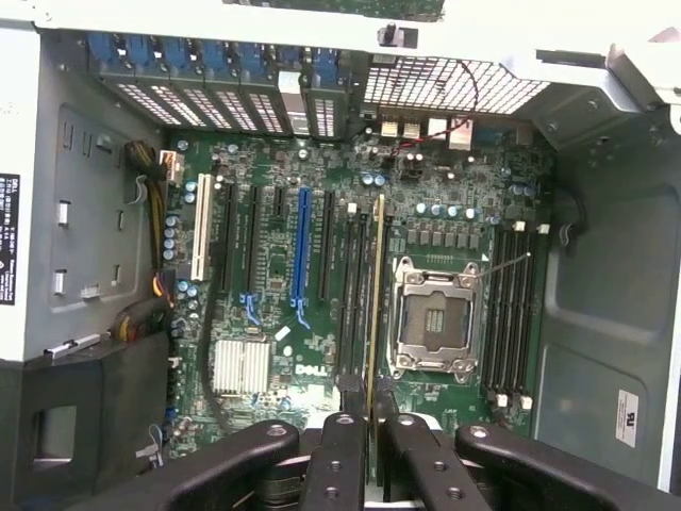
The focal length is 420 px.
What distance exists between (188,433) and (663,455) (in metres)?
0.333

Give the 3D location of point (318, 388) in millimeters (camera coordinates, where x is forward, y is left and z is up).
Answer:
(355, 18, -108)

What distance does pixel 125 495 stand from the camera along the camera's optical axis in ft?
0.245

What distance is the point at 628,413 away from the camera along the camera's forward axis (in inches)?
10.01

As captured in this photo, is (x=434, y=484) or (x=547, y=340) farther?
(x=547, y=340)

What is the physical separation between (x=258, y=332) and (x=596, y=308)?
0.853ft

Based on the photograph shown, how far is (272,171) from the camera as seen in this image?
352 mm

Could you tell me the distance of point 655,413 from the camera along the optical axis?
234 millimetres

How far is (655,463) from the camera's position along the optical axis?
0.760ft

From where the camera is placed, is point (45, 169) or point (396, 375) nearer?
point (45, 169)

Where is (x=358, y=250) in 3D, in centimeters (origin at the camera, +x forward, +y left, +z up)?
(35.2, -1.6, 0.8)

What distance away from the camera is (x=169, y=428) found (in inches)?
13.80

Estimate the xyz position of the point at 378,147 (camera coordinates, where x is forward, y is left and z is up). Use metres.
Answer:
(0.351, -0.033, 0.095)

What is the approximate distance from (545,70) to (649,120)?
76 mm

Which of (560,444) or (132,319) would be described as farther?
(560,444)

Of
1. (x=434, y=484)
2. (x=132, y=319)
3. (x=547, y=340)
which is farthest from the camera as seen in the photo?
(x=547, y=340)

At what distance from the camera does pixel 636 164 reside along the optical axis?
0.262 metres

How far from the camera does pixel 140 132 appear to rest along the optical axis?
312 mm

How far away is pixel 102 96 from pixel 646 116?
322 millimetres

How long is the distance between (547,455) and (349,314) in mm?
264

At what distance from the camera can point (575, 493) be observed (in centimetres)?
8.1

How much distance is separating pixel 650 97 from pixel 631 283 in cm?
11.3

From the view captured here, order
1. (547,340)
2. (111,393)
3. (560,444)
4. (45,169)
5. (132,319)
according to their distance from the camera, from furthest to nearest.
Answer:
(547,340) → (560,444) → (132,319) → (111,393) → (45,169)
